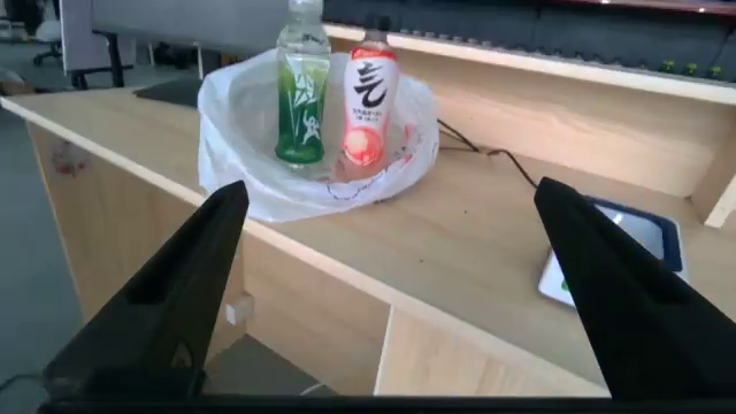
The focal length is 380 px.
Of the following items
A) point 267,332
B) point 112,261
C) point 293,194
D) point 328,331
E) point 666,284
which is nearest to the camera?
point 666,284

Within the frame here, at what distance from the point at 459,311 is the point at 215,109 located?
348 mm

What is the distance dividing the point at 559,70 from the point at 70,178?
926 millimetres

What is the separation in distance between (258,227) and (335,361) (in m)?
0.88

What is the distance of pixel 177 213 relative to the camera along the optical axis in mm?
992

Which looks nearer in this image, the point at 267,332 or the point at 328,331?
the point at 328,331

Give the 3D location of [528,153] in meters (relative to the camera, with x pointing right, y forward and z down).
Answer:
(0.299, 0.703, -0.096)

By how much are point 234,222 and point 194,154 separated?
502 mm

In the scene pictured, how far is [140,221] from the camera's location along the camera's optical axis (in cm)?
91.8

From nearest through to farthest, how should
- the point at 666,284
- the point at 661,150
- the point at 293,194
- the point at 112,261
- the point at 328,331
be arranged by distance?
the point at 666,284
the point at 293,194
the point at 661,150
the point at 112,261
the point at 328,331

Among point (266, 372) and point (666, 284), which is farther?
point (266, 372)

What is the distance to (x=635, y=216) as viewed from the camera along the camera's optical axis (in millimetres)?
358

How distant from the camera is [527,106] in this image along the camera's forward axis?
67.1 cm

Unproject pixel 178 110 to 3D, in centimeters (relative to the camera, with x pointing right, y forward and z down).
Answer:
(-35.7, 71.4, -17.9)

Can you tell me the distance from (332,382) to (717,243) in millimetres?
1025

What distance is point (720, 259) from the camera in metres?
0.44

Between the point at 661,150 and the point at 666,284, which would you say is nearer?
the point at 666,284

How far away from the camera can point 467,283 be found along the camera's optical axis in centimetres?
34.8

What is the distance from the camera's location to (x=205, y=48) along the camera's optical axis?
76.3cm

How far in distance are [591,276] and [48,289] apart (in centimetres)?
180.2

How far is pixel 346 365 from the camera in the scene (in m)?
1.11

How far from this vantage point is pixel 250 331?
135.7 centimetres

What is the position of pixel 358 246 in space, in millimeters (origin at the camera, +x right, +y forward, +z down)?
(-9, 382, 41)
